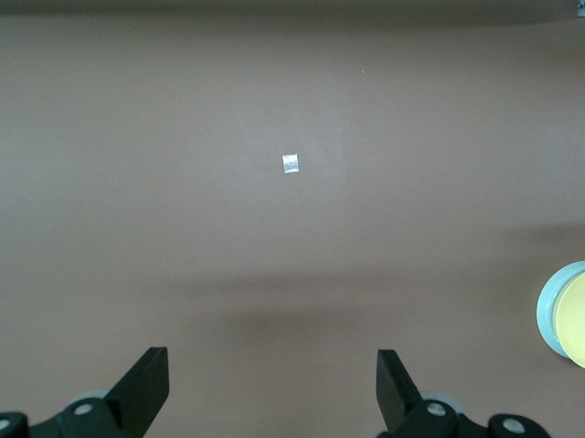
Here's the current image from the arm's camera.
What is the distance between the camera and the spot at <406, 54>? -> about 58.6 cm
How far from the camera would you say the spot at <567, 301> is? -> about 58.6 cm
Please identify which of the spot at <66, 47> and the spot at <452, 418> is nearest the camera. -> the spot at <452, 418>
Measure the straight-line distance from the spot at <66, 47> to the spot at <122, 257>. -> about 35.7 cm
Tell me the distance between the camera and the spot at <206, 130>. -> about 58.8 cm
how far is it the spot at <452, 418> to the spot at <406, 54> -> about 60.8 cm
